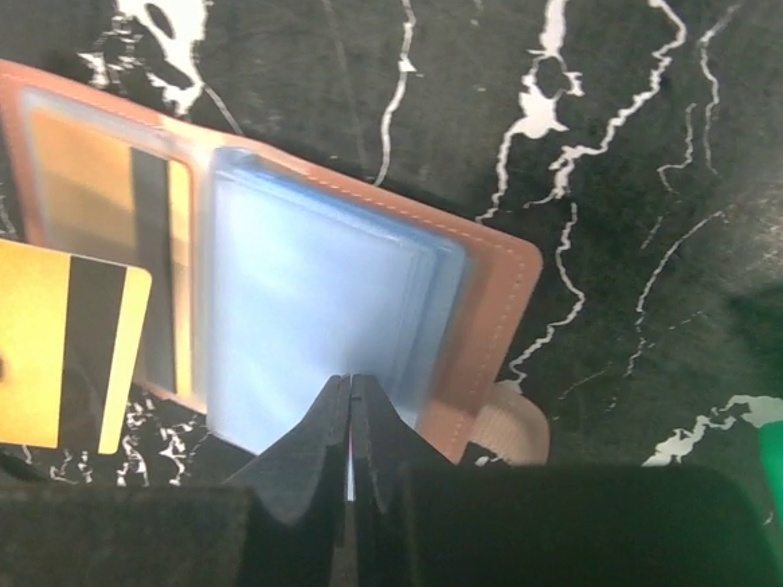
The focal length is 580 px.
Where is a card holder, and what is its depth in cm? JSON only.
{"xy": [335, 280], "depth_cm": 14.7}
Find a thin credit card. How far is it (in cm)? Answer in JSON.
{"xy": [46, 305], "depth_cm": 15.2}
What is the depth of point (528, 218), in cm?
12.6
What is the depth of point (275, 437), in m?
0.185
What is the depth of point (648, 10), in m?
0.099
